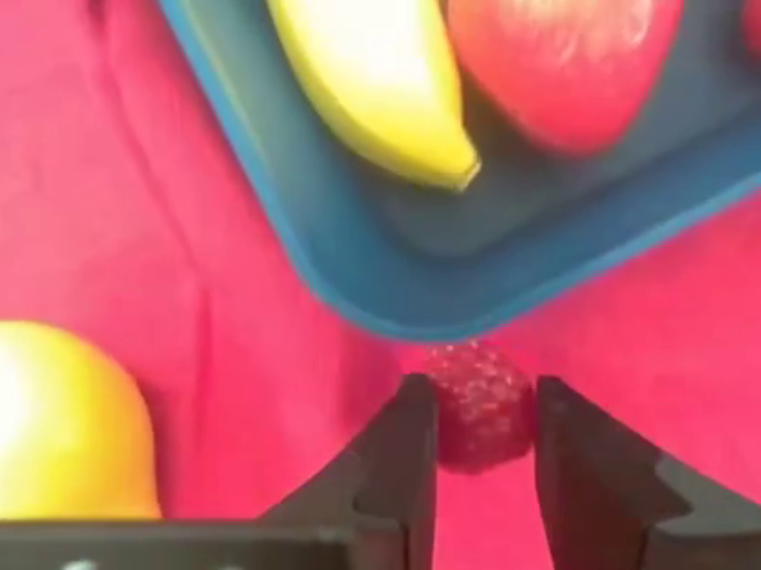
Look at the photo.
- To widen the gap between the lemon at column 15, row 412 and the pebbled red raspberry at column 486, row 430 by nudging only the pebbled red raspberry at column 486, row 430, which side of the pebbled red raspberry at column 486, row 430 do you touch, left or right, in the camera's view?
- Left.
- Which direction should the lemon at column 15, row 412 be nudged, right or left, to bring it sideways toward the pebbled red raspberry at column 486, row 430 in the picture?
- Right.
